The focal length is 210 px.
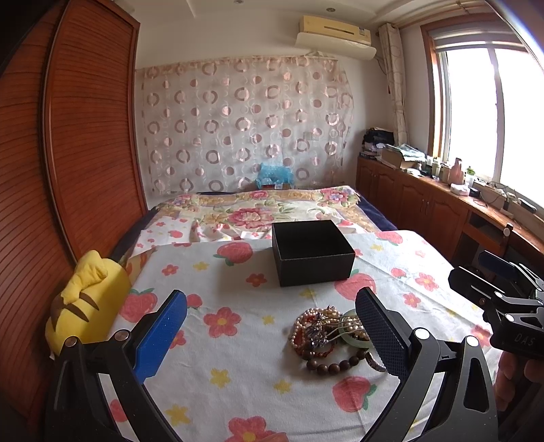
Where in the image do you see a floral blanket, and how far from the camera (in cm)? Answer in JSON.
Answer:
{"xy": [258, 211], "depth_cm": 130.9}

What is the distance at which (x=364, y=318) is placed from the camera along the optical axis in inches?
3.64

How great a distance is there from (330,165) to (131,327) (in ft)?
7.315

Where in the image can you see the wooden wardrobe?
(67, 136)

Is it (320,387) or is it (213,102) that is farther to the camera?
(213,102)

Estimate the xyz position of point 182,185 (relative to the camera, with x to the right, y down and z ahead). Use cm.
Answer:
(-96.5, -39.3, 209.2)

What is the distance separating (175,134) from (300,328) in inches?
85.30

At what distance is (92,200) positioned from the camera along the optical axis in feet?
2.234

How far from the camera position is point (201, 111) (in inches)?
71.19

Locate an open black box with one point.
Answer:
(311,254)

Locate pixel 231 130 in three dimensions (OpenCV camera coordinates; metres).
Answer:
(-0.400, -0.908, 1.942)

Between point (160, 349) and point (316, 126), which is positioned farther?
point (316, 126)

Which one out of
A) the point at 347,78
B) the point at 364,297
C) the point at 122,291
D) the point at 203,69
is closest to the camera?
the point at 364,297

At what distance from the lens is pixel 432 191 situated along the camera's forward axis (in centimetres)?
118.6

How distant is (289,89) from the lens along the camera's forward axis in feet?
5.985

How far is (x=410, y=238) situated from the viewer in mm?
462

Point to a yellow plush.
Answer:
[84, 303]

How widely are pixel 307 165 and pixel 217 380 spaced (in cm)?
218.4

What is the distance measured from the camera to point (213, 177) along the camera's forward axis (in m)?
2.113

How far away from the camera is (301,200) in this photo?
1451 mm

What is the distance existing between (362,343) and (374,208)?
1281mm
